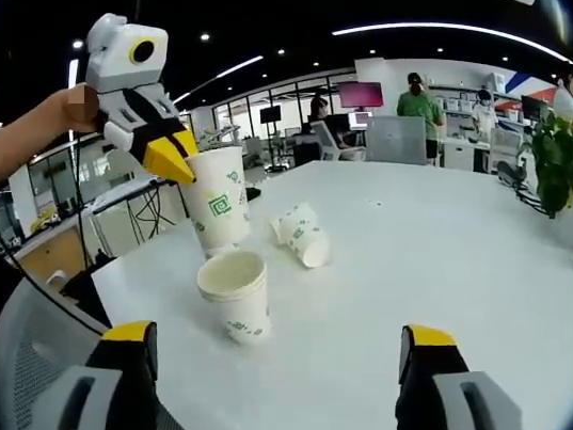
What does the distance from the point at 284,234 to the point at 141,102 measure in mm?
304

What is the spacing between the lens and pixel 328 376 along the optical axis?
7.14 inches

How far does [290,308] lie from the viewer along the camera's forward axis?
281mm

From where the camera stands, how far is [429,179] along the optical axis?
72.9cm

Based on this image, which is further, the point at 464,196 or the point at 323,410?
the point at 464,196

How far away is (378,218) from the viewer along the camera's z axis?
498mm

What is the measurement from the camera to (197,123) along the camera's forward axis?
16.993 ft

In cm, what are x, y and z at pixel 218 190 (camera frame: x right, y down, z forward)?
(-5.7, -2.1, 18.2)

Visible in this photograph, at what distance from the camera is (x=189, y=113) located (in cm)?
516.3

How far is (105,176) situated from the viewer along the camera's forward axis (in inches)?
166.70

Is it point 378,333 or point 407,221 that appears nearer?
point 378,333

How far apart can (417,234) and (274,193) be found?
0.50 metres

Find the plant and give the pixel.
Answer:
(569,169)

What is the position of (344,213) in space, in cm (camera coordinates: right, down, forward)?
(14.2, -0.3, 54.3)

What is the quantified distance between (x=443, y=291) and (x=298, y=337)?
21.4cm

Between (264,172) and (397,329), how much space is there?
473.0cm

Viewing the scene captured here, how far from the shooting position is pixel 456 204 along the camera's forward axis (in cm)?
50.4

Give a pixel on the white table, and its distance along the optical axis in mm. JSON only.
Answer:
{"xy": [447, 254], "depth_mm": 322}

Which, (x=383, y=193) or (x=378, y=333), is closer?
(x=378, y=333)
